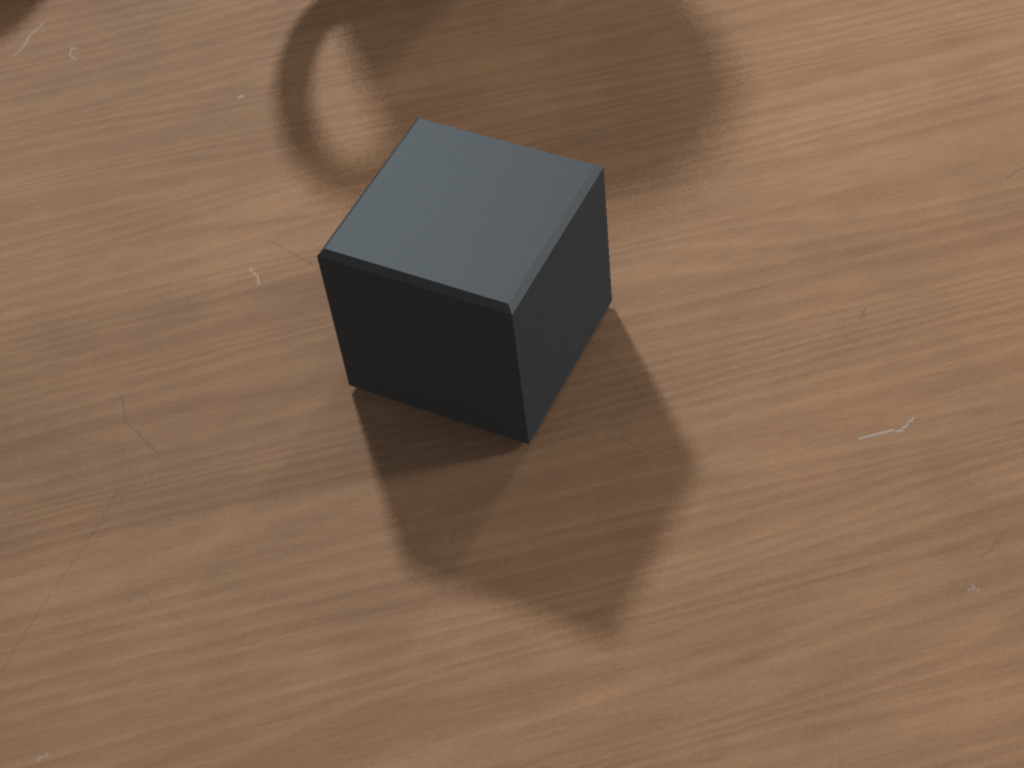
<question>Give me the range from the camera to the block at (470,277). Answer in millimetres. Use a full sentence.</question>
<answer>The estimated depth of the block at (470,277) from the camera is 375 millimeters.</answer>
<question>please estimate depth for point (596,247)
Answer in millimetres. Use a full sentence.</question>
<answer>The image puts point (596,247) at a depth of 407 millimeters.</answer>
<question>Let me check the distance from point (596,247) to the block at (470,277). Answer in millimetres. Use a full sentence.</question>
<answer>The distance of point (596,247) from the block at (470,277) is about 44 millimeters.</answer>
